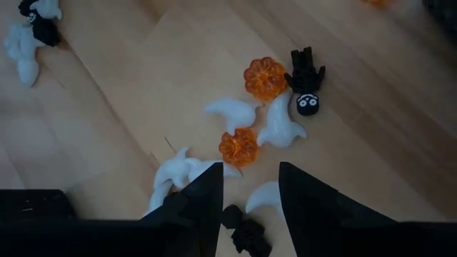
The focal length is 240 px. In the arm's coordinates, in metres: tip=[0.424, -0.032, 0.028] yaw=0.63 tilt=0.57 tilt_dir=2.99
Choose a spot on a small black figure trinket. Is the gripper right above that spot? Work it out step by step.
Small black figure trinket: at (305, 79)
Where the gripper would land: (268, 162)
Error right in the image ≈ 0.022 m
Error up in the image ≈ 0.044 m
Image right, in the arm's axes = (cos(yaw), sin(yaw)) = (cos(0.63), sin(0.63)) = (0.808, 0.589)
Image up, in the arm's axes = (-sin(yaw), cos(yaw)) = (-0.589, 0.808)
Move = error right × image right + error up × image up = 0.022 × (0.808, 0.589) + 0.044 × (-0.589, 0.808) = (-0.008, 0.049) m
New position = tip + move = (0.424, -0.032) + (-0.008, 0.049) = (0.416, 0.017) m
Distance to move = √((-0.008)² + 0.049²) = 0.050 m
Lined up (within 0.02 m)? 0.050 ≥ 0.02, so no
